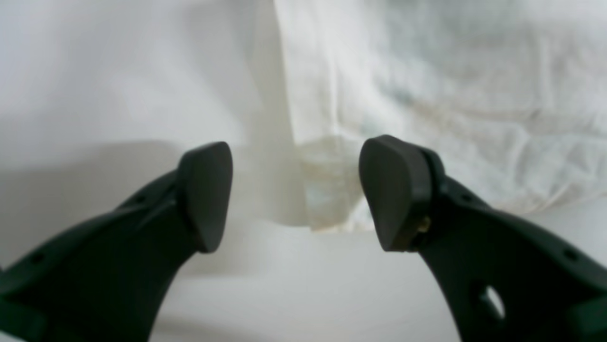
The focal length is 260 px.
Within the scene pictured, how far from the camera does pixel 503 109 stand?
136 millimetres

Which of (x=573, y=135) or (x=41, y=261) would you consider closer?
(x=41, y=261)

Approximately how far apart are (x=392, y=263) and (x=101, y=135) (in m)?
0.187

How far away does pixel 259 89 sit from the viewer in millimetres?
138

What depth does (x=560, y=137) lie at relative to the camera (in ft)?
0.448

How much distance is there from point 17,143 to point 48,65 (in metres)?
0.053

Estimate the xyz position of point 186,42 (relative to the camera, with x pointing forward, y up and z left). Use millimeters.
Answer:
(133, 68, 64)

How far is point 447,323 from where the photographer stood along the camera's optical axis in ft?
0.540

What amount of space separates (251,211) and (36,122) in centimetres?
13.5

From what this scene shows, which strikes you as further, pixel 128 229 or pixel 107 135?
pixel 107 135

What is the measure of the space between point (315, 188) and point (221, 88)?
0.244ft

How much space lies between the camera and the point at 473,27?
0.407ft

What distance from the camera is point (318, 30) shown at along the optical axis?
12.2 cm

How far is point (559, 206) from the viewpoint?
148mm

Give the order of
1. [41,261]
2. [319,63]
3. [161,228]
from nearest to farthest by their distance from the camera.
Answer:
[41,261]
[161,228]
[319,63]

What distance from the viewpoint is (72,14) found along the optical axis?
0.435 ft

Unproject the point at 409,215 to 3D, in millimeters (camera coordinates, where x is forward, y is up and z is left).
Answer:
(73, -12, -28)

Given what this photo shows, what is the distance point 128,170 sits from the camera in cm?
15.1

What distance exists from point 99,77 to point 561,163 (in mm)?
257

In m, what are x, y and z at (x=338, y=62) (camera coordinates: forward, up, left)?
(0.125, 0.054, -0.015)

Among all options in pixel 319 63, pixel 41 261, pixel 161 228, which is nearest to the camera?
pixel 41 261

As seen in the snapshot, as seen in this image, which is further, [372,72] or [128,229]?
[372,72]

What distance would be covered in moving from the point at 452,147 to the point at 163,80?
0.532 feet
